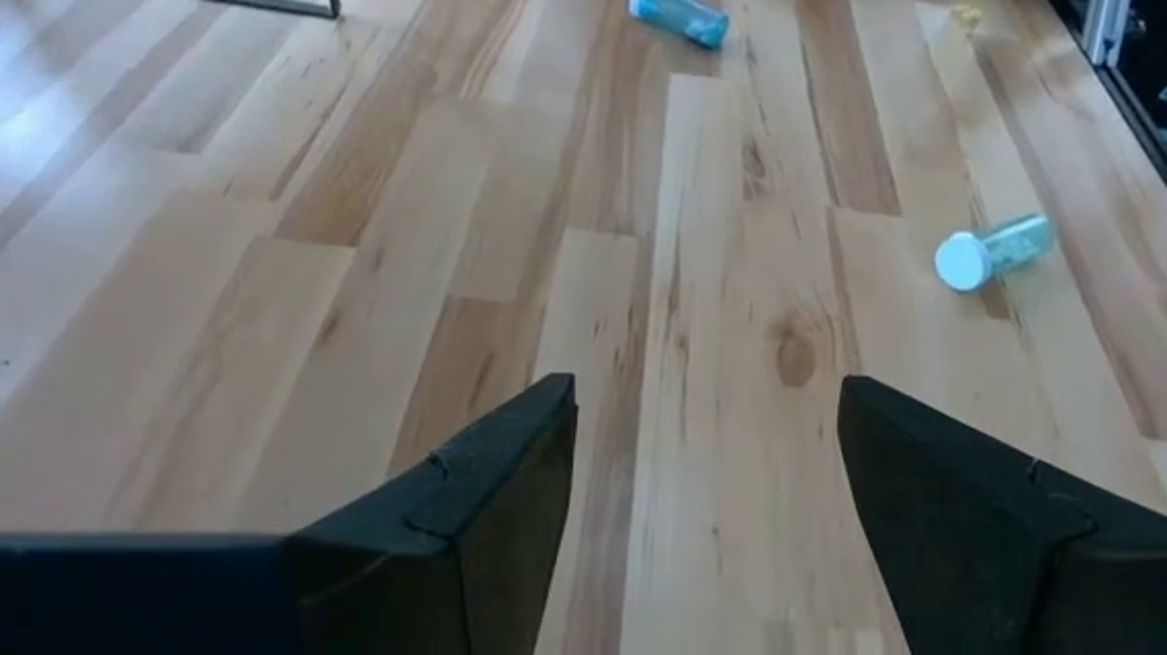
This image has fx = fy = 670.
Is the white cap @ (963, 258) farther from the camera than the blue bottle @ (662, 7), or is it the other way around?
blue bottle
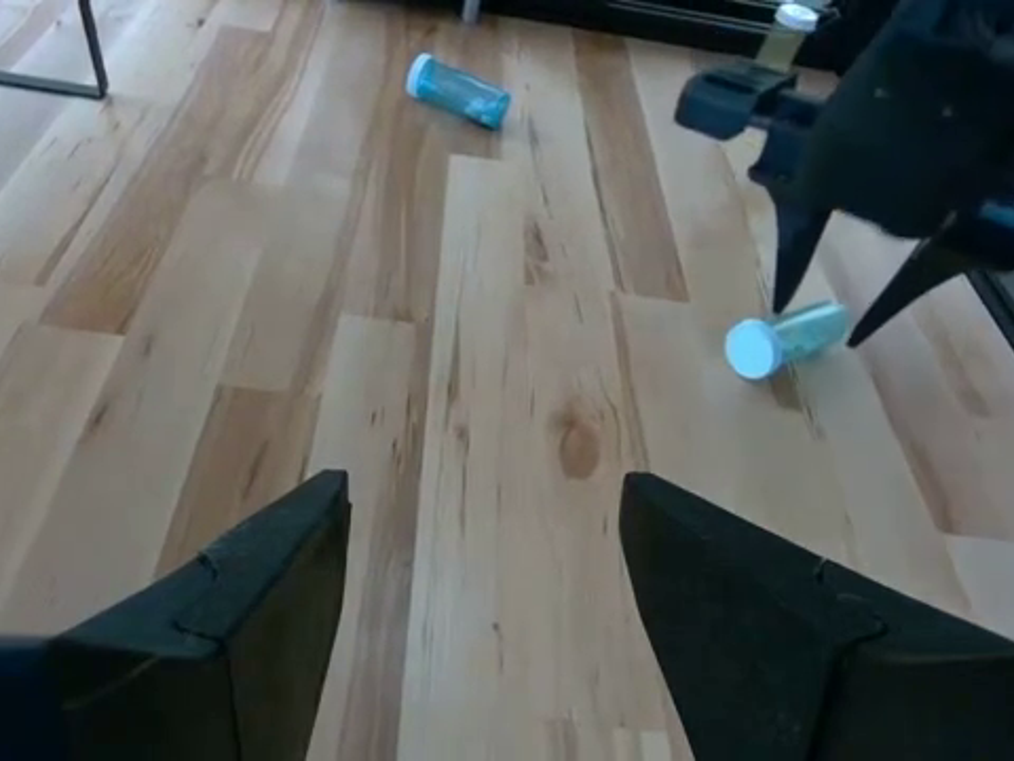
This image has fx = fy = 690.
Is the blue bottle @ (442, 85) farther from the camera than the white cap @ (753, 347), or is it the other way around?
blue bottle
